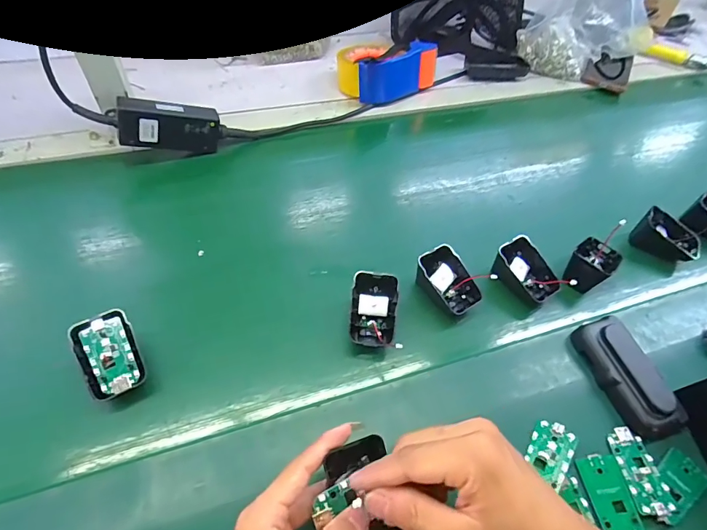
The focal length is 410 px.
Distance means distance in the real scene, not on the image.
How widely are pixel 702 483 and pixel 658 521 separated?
0.050 m

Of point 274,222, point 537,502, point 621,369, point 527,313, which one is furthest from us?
point 274,222

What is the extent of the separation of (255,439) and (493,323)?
0.257 m

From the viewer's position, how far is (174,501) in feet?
0.977

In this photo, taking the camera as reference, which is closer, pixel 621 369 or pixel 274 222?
pixel 621 369

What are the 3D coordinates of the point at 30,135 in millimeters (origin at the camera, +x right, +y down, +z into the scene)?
(-442, -178, 571)

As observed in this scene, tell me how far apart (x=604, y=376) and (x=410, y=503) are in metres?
0.242

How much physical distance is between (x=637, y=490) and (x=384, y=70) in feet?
1.964

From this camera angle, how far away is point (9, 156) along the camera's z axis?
0.525 metres

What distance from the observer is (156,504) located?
29.6 cm

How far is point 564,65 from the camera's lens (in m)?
0.730

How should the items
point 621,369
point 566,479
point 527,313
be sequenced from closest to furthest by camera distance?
point 566,479 → point 621,369 → point 527,313

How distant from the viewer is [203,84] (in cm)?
67.3

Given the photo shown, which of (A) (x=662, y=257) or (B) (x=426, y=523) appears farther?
(A) (x=662, y=257)

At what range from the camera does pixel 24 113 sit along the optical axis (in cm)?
59.9

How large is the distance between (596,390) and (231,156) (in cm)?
54.1

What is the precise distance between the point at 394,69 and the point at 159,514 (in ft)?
2.044

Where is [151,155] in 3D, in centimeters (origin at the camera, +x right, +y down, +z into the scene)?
(-28.2, -15.3, 57.9)

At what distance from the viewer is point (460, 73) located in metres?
0.733

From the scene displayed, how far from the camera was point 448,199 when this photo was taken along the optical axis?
539 millimetres

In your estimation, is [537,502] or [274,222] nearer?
[537,502]

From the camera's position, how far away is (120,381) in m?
0.337

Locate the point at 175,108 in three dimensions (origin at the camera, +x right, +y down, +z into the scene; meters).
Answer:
(-0.219, -0.194, 0.511)
